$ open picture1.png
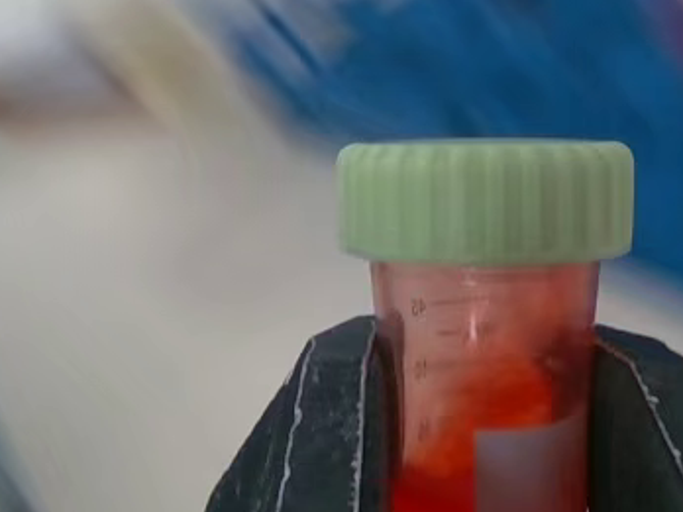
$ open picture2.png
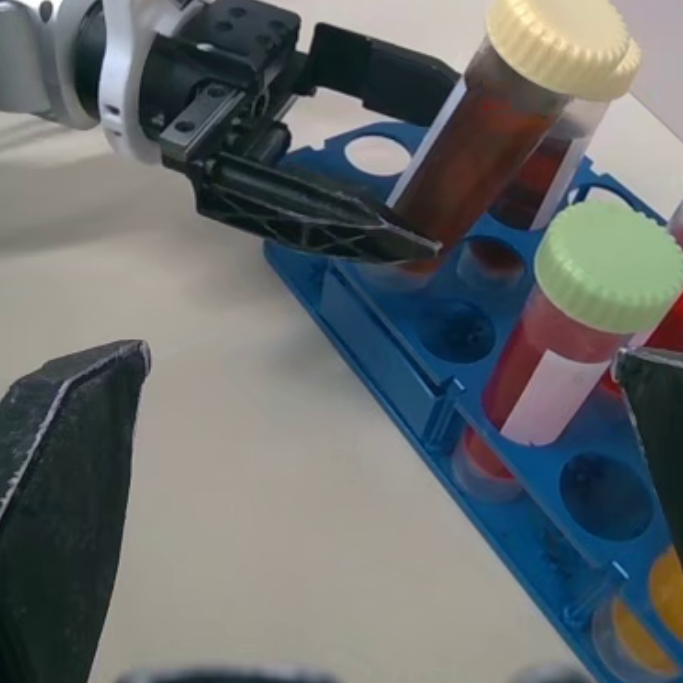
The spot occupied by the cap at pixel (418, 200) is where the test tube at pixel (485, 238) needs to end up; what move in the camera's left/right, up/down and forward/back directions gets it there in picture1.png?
Left by 0.6 cm, up by 0.4 cm, forward by 0.1 cm.

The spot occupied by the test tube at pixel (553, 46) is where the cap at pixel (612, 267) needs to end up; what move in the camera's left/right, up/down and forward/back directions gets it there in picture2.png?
Left by 0.7 cm, up by 5.7 cm, forward by 2.0 cm.

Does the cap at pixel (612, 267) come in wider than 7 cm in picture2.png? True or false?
False.

